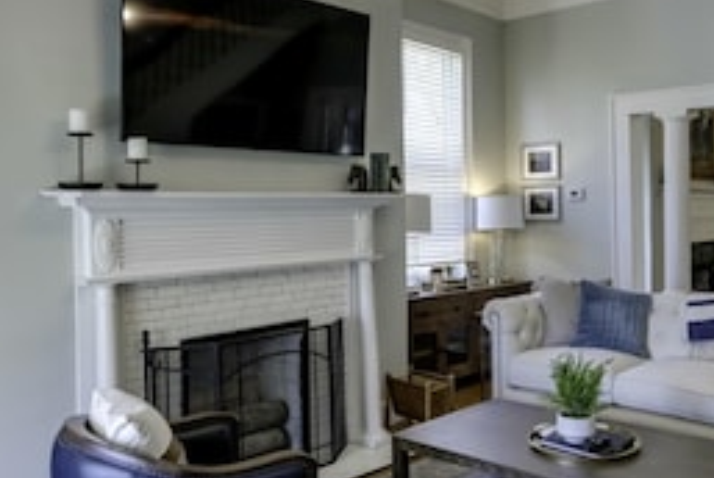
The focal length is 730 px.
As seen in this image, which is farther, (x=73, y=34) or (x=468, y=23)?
(x=468, y=23)

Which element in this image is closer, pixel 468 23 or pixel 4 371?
pixel 4 371

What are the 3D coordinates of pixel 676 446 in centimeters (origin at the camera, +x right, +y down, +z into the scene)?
(127, 81, 276)

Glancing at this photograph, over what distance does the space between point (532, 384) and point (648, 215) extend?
7.66 ft

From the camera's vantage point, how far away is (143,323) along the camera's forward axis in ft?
11.2

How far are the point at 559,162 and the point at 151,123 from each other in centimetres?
368

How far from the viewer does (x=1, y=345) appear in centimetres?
310

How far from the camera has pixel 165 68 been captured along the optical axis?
3.43 m

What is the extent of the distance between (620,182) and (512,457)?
138 inches

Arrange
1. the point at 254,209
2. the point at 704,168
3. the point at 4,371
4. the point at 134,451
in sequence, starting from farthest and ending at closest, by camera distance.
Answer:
the point at 704,168 > the point at 254,209 > the point at 4,371 > the point at 134,451

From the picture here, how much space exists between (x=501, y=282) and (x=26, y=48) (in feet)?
13.1

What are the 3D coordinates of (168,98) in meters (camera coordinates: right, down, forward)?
(-0.85, -0.66, 3.45)

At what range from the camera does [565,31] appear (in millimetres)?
5879

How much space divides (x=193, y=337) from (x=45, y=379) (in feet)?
2.11

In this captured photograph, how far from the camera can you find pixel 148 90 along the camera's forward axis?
3.39m

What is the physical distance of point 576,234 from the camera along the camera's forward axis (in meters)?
5.89

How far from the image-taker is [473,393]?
5440mm

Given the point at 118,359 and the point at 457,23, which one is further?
the point at 457,23

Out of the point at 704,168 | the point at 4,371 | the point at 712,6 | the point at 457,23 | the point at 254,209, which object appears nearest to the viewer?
the point at 4,371

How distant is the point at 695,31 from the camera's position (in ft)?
16.7

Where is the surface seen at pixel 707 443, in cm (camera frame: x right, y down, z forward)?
(140, 81, 277)

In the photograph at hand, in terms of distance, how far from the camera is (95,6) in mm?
3305

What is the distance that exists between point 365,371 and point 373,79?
5.69 ft
